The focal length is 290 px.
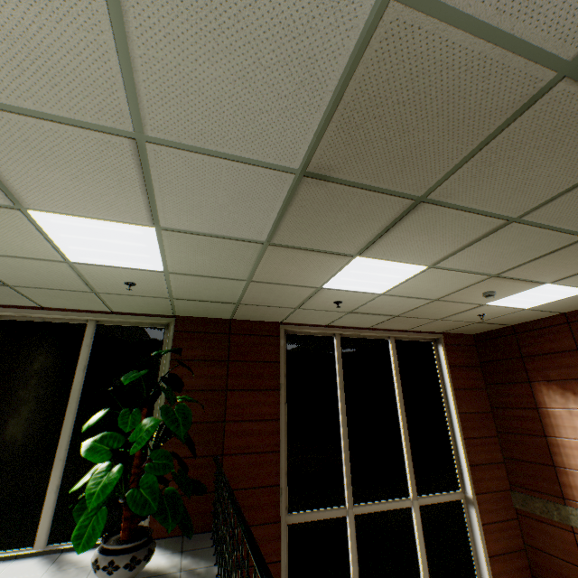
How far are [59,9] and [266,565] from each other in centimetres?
278

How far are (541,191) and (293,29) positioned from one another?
2164 mm

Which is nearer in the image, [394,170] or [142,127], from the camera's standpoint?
[142,127]

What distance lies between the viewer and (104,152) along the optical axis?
179 cm

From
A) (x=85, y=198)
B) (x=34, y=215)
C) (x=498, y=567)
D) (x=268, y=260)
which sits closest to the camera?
(x=85, y=198)

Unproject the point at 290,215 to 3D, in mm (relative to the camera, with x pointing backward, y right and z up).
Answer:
(-2439, 11, 621)

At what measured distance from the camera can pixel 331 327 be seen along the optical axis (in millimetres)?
6137

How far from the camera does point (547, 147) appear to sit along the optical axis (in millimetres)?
1812

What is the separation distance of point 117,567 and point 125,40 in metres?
4.53

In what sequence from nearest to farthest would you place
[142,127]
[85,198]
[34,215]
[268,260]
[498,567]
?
[142,127], [85,198], [34,215], [268,260], [498,567]

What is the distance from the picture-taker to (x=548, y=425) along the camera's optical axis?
5539 mm

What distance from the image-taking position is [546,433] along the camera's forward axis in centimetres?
556

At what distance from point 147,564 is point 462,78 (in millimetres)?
5475

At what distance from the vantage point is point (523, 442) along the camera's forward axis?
19.5 feet

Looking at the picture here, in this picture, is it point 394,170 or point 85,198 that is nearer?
point 394,170

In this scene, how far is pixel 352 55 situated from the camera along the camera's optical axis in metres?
1.32

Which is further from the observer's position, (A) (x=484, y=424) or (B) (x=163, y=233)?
(A) (x=484, y=424)

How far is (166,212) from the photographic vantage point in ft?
7.81

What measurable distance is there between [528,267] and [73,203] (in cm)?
478

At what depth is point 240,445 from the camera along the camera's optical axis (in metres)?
4.86

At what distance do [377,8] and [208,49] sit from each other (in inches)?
28.5

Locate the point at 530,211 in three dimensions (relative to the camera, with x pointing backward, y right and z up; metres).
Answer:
(-2.46, 2.05, 0.66)

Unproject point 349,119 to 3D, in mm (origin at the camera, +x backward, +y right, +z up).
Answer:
(-1610, 340, 944)
